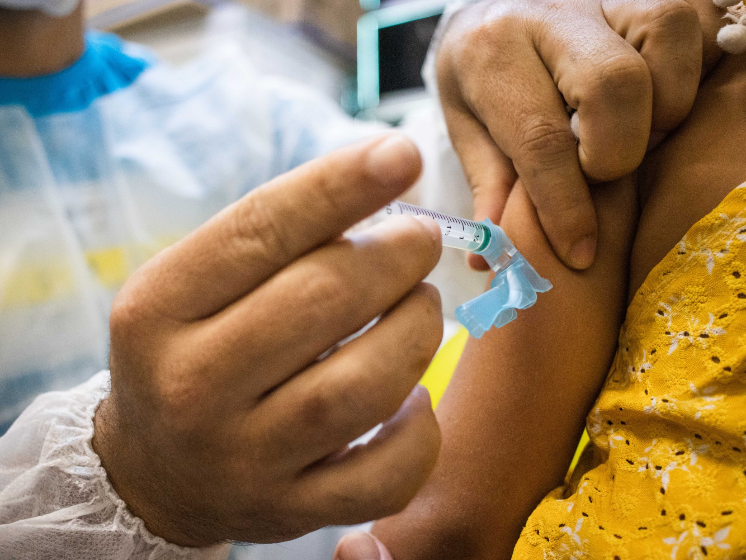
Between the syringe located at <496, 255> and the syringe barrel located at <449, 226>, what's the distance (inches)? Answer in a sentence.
Taking depth into account, the syringe located at <496, 255> and the syringe barrel located at <449, 226> are 0.8 inches apart.
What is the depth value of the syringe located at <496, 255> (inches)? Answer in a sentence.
The depth of the syringe located at <496, 255> is 7.8 inches.
